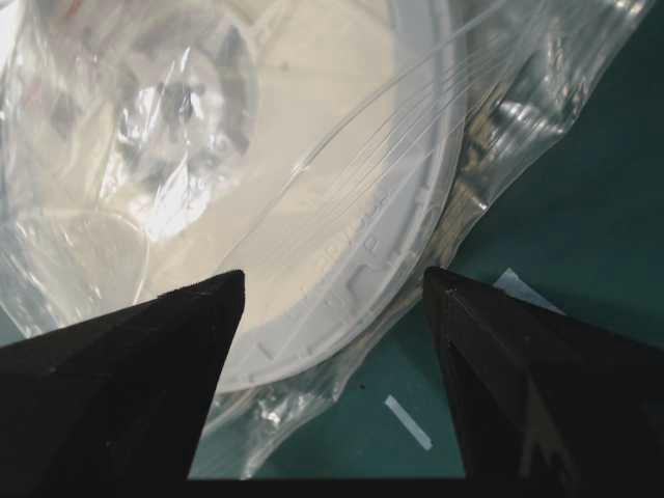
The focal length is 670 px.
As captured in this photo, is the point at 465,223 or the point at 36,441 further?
the point at 465,223

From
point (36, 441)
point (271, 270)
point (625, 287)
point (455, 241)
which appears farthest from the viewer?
point (271, 270)

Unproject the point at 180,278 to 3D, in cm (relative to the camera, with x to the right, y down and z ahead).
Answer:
(-4.9, 0.6, 22.1)

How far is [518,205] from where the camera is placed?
0.166 metres

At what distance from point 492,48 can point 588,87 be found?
1.01 inches

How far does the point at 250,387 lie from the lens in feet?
0.690

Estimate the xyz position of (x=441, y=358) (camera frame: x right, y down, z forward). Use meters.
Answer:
(0.023, 0.020, 0.138)

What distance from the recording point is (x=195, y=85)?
21.3cm

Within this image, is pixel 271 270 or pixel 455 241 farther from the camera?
pixel 271 270

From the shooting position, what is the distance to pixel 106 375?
90 mm

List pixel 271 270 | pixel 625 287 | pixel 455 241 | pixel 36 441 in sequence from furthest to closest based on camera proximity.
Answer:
pixel 271 270 → pixel 455 241 → pixel 625 287 → pixel 36 441

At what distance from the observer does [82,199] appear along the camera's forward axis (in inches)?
9.54

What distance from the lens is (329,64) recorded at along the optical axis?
0.617 ft

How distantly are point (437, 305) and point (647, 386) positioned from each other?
0.061 m

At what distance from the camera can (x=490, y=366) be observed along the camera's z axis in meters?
0.102

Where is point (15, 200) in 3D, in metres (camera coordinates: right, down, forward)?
(-0.122, -0.023, 0.262)

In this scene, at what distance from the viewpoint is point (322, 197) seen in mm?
192

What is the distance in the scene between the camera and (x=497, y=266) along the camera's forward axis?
17.0 centimetres

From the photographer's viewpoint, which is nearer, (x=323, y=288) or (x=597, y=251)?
(x=597, y=251)

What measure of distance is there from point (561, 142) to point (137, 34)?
0.143 m

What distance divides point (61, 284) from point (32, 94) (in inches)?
2.84

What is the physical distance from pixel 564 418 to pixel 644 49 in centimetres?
10.8

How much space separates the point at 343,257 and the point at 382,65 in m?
0.053
